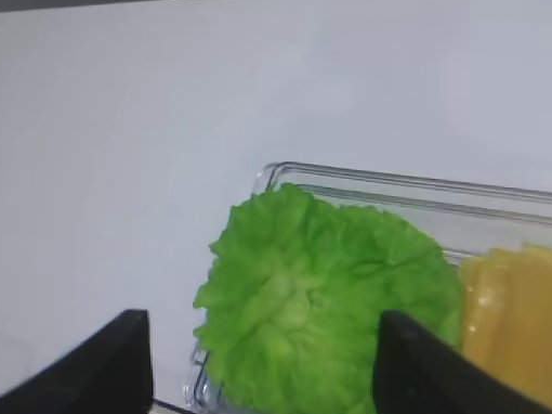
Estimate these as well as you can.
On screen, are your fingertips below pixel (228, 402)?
No.
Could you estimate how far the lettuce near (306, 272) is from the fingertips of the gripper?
153mm.
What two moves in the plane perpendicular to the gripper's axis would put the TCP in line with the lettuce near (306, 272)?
Right by 23mm; down by 48mm.
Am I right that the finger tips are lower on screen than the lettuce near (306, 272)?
Yes.
